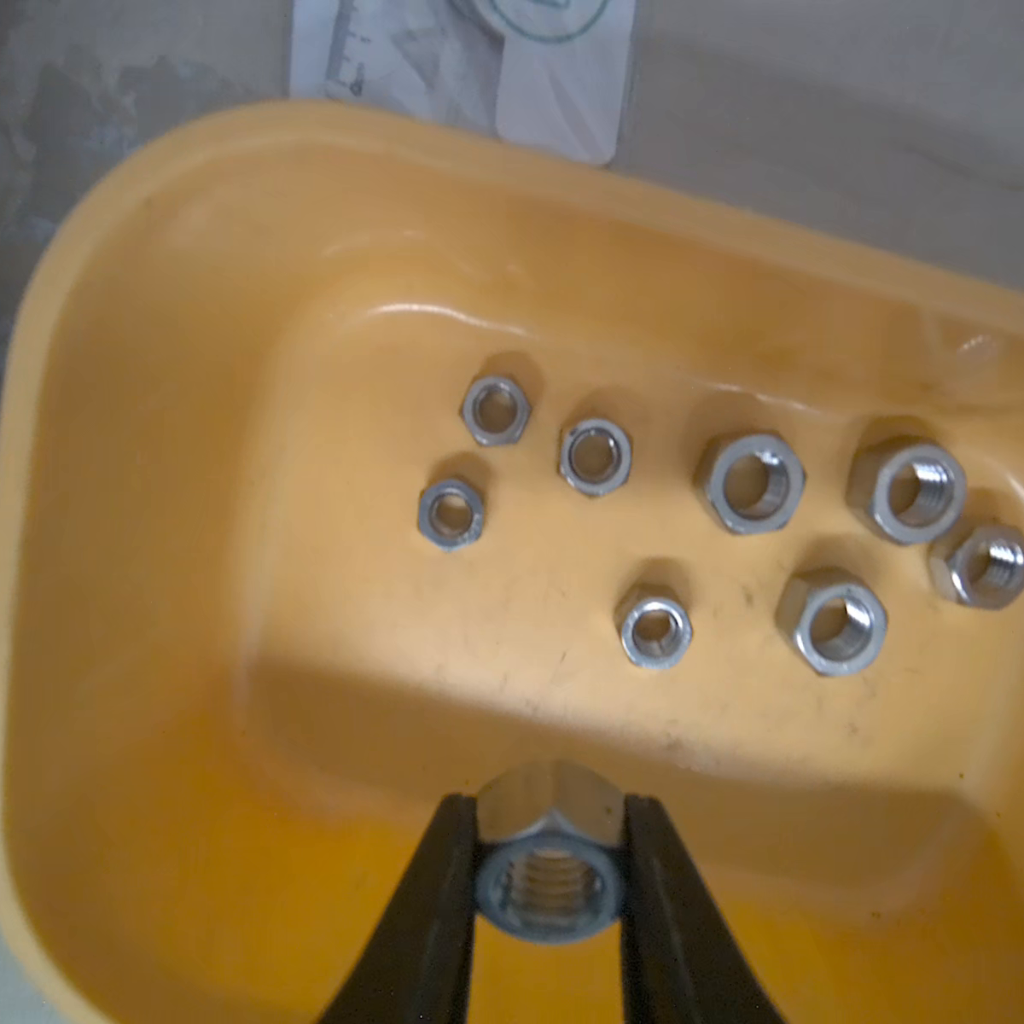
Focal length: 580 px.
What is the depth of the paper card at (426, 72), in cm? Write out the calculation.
Actual size ≈ 8.3 cm
Endpoints: (289, 65), (628, 83)
Size in the image = √((628 − 289)² + (83 − 65)²) = 339 px
Distance from the camera = focal length × actual size / size in the image = 580 × 8.3 / 339 = 14.2 cm
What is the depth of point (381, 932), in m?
0.067
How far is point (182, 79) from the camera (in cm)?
14.3
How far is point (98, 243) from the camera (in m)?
0.086
